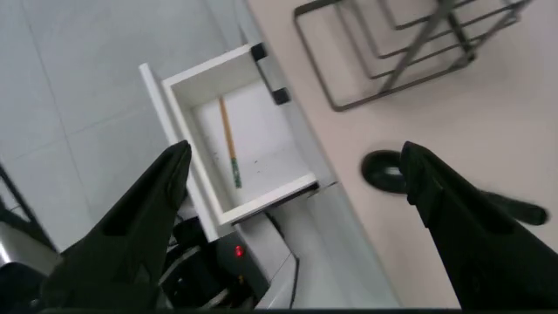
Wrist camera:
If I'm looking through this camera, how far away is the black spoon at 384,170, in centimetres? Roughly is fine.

25 centimetres

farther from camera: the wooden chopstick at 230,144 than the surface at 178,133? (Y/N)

Y

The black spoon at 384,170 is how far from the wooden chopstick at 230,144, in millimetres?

500 millimetres

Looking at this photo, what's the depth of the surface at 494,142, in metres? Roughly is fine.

0.27 metres

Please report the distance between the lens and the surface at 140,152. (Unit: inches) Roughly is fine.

43 inches

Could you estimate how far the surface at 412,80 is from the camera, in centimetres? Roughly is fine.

29 centimetres

